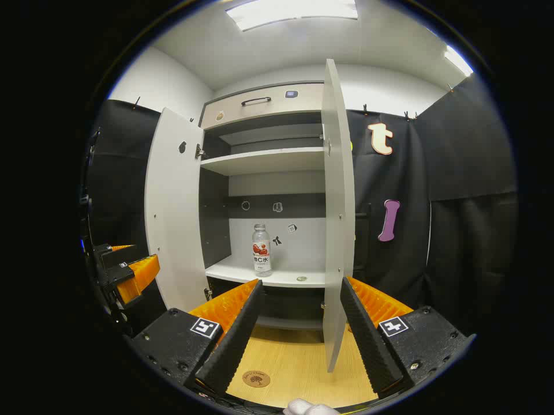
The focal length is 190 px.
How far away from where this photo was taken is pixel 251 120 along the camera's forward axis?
584 millimetres

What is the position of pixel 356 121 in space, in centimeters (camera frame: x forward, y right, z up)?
(101.8, 51.7, 67.0)

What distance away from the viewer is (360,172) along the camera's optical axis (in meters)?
1.003

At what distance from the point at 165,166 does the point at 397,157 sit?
4.298ft

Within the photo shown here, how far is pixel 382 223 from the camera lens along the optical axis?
3.303 ft

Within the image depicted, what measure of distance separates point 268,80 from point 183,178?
166.0 cm

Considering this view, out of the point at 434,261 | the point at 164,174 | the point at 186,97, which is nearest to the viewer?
the point at 164,174

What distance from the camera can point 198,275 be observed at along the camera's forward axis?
2.031 ft

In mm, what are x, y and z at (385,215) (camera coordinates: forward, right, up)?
(1006, 684, -54)

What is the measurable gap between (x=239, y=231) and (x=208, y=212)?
21.6 cm

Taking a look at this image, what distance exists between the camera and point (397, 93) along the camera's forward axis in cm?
104.6

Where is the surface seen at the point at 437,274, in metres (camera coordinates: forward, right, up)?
(0.852, 1.178, -0.572)

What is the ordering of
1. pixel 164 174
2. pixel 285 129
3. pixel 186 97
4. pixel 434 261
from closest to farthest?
pixel 164 174 → pixel 285 129 → pixel 434 261 → pixel 186 97

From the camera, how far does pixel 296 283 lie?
20.29 inches

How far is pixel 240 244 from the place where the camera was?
2.906 feet

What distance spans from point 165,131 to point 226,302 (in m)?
0.608

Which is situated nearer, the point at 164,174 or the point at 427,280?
the point at 164,174

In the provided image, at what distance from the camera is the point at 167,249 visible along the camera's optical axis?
491 millimetres

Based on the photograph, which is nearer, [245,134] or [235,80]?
[245,134]

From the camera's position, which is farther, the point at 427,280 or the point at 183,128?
the point at 427,280

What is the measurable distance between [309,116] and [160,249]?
68.6cm

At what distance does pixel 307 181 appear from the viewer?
0.785 metres

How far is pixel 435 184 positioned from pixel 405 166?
0.300m
